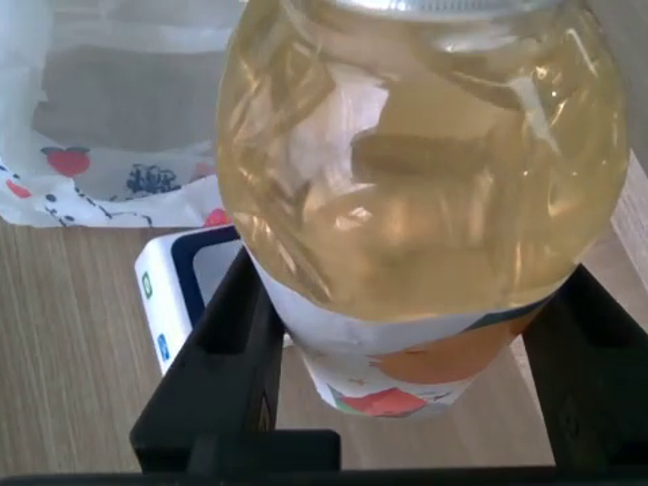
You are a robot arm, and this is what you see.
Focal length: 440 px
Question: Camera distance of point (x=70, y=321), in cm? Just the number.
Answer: 30.8

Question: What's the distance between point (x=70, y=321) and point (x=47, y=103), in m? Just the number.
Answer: 0.169

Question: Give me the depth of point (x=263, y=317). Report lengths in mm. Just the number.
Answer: 89

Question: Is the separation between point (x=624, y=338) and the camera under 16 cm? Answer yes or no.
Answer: Yes.

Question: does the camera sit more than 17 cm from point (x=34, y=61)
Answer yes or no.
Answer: Yes.

